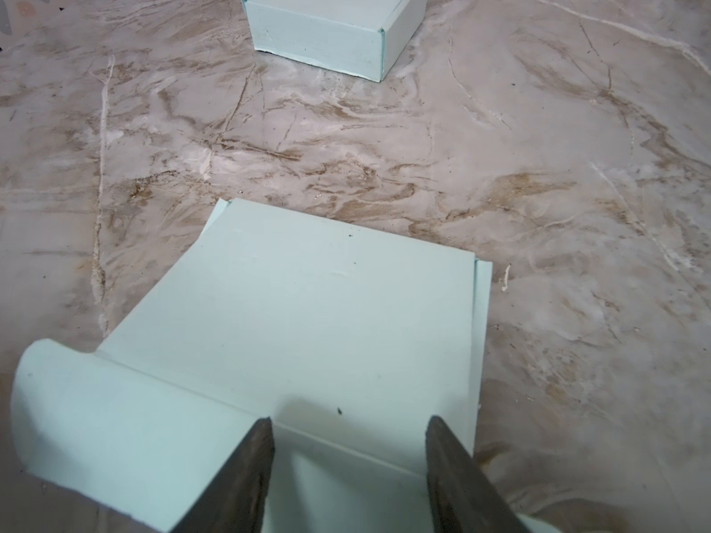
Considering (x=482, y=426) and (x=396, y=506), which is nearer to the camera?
(x=396, y=506)

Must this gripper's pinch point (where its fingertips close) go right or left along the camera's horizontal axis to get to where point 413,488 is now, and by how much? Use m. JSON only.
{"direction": "right", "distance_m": 0.021}

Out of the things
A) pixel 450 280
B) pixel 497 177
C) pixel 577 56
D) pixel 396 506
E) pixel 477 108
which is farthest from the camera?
pixel 577 56

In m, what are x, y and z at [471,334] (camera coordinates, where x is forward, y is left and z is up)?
(0.132, -0.050, -0.028)

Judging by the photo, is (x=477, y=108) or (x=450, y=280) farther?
(x=477, y=108)

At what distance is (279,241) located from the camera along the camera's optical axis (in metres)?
0.16

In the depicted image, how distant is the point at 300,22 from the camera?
0.899 feet

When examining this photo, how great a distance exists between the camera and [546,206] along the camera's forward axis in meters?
0.22

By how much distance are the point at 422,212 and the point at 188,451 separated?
0.19 metres

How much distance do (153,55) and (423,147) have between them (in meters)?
0.32

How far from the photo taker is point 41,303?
210 millimetres

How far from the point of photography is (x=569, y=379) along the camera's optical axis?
0.17 metres

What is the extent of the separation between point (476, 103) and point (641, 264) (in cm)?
16.8

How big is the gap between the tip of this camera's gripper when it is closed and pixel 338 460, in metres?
0.01

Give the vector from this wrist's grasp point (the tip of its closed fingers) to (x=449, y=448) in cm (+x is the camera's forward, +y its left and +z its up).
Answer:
(-1.6, -2.8, 0.5)

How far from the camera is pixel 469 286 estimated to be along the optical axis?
14.7cm

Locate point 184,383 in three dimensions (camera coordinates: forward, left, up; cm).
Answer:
(11.3, 6.5, -4.2)

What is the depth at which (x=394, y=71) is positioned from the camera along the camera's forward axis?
0.29m

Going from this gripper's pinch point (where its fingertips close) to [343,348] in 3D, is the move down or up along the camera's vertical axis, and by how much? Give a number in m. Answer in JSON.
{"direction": "up", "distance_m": 0.018}

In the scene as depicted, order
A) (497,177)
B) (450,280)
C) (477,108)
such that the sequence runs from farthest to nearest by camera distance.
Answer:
1. (477,108)
2. (497,177)
3. (450,280)

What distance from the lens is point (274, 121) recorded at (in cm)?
27.1

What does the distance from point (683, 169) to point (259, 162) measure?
32.1cm

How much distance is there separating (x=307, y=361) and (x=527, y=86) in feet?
0.96

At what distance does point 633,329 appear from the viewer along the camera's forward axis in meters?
0.18

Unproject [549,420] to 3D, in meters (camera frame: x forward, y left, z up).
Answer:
(0.162, -0.103, -0.076)

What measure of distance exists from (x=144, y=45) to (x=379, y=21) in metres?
0.28

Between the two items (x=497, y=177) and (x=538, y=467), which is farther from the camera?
(x=497, y=177)
